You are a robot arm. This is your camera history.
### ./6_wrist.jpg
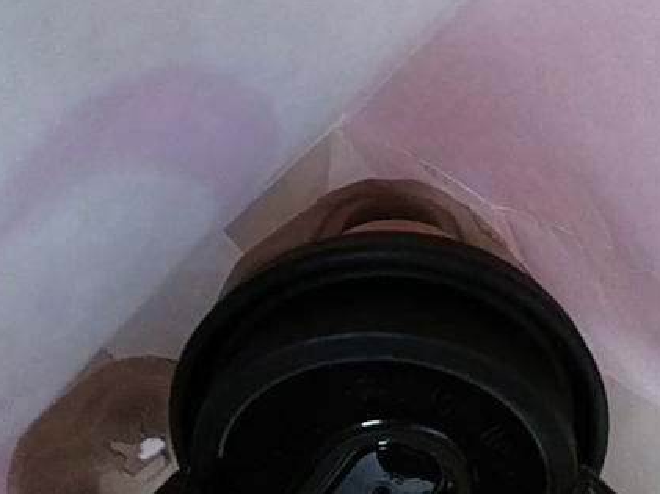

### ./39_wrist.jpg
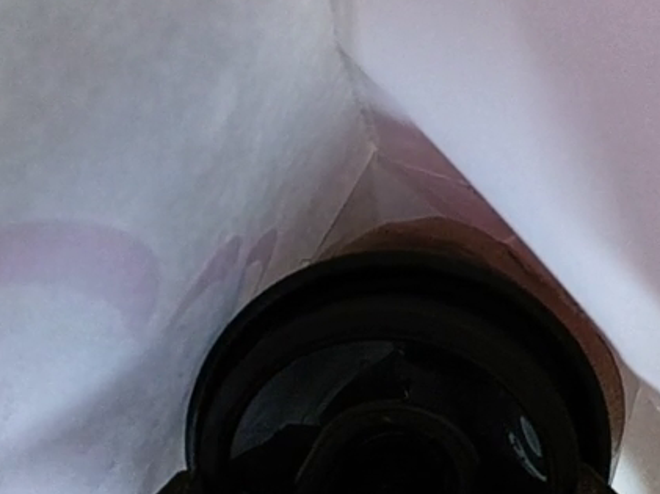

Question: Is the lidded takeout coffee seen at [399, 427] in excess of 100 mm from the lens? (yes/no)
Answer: No.

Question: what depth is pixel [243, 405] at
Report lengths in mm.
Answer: 91 mm.

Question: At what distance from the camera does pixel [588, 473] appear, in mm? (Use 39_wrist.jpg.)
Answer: 82 mm.

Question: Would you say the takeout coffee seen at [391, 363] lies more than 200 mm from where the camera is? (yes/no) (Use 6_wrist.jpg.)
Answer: No.

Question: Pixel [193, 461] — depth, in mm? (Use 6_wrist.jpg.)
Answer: 87 mm.

